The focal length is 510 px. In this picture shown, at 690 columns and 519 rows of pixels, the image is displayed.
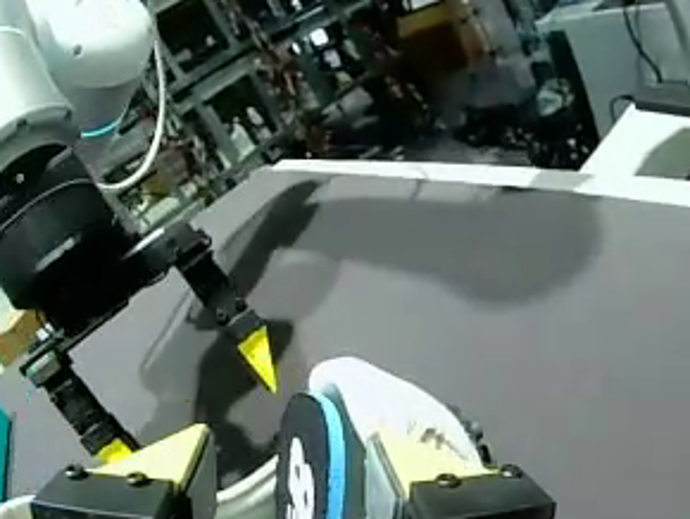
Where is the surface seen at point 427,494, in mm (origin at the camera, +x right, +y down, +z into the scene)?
(15, 42, 83)

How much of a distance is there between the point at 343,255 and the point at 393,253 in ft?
0.217

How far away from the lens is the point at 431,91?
3.151 meters

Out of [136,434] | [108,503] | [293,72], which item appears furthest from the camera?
[293,72]

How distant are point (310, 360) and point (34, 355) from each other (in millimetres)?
215

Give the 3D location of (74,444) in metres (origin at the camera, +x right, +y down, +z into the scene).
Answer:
(-0.284, 0.199, 0.456)

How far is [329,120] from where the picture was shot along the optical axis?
124.19 inches

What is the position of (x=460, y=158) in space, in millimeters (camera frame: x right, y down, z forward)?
(560, -484, 2359)

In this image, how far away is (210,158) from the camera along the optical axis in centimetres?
239.8

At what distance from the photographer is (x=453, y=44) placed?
3407 mm

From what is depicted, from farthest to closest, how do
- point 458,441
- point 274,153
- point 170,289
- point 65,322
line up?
point 274,153 > point 170,289 > point 65,322 > point 458,441

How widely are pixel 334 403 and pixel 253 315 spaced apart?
0.395 ft

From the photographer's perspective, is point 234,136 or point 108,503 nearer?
point 108,503

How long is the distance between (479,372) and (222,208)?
69.3 centimetres

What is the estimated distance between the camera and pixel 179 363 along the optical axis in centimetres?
50.1

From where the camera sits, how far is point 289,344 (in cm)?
43.6

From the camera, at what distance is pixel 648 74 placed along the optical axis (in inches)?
35.11

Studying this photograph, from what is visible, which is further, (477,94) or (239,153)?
(477,94)

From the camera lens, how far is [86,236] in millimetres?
196

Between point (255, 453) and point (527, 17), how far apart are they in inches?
81.39

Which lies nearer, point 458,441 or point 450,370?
point 458,441

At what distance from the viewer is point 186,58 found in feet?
7.156

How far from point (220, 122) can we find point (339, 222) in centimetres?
194.1
